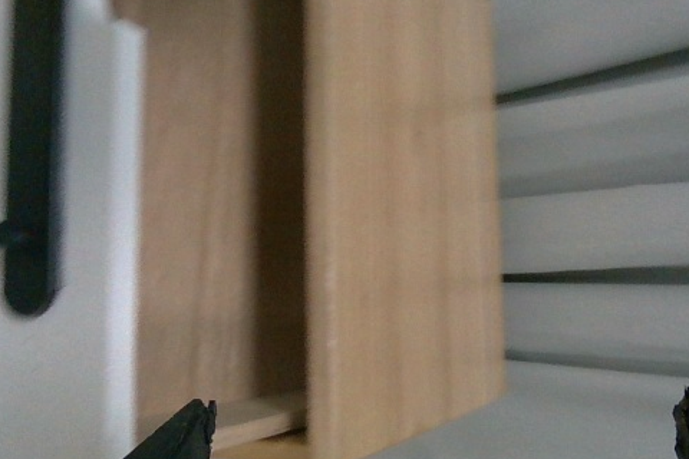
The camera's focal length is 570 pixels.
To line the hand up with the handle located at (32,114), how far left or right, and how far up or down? 113 mm left / 26 mm up
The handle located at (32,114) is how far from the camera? 173 mm
